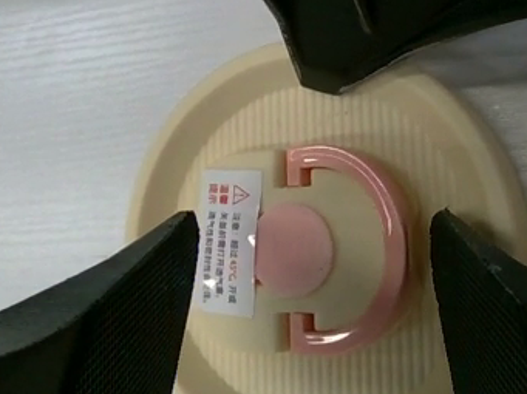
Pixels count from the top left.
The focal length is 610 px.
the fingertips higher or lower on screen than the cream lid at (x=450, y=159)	lower
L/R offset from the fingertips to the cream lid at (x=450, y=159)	right by 0.034 m
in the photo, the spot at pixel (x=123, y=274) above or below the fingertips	below
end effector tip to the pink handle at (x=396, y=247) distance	0.021 m
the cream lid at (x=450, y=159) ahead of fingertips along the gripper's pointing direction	0.011 m
